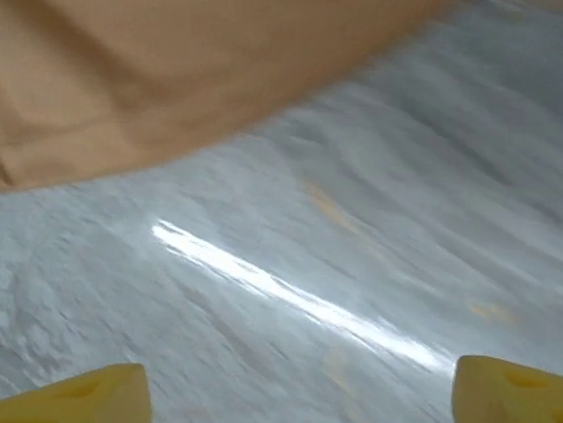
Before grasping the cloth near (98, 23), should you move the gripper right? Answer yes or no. No
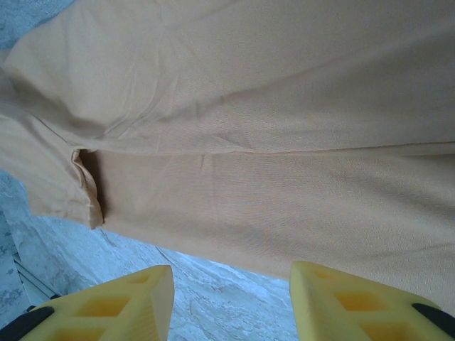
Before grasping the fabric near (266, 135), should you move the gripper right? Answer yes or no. Yes
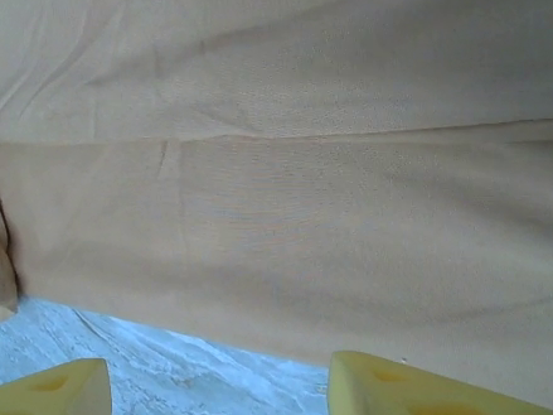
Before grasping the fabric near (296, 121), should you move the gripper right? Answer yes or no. Yes
